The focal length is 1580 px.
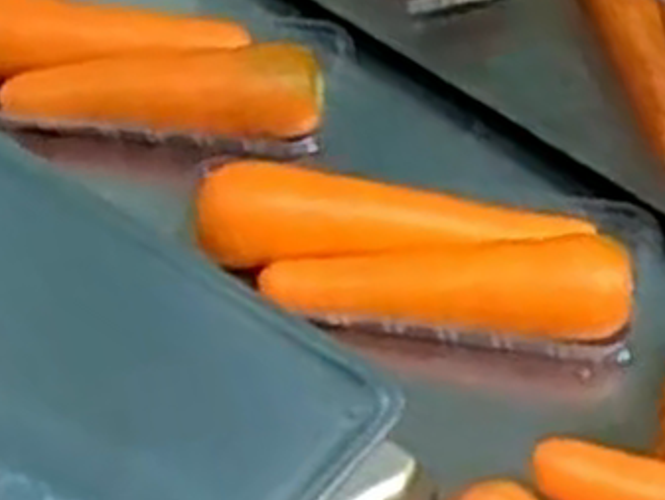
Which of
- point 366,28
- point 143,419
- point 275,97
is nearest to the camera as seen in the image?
point 143,419

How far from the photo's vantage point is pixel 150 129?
2.701ft

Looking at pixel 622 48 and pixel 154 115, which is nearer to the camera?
pixel 622 48

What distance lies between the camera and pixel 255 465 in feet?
1.936

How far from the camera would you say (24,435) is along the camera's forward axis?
23.98 inches

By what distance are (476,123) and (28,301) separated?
28.4cm

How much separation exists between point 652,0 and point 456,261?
6.18 inches

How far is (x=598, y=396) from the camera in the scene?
0.764 meters

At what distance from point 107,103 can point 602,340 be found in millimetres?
287

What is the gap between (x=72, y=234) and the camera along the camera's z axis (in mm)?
667

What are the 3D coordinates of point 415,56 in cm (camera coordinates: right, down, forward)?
(4.7, -10.9, 89.3)

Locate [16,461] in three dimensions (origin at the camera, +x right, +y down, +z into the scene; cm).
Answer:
(-11.7, 7.9, 60.0)

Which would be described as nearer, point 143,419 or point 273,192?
point 143,419

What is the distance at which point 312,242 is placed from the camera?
0.750 meters

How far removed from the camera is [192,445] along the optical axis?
0.601 m

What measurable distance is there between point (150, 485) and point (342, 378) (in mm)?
81

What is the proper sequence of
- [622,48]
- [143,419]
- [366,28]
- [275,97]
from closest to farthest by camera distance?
[143,419] → [622,48] → [275,97] → [366,28]

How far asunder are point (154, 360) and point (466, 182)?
0.242 m

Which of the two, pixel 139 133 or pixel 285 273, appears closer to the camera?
pixel 285 273

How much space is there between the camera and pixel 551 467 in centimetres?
64.3

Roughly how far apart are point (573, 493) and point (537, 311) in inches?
4.40

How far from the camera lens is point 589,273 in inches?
28.49

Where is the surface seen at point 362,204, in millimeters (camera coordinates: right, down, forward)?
(14, -22, 758)
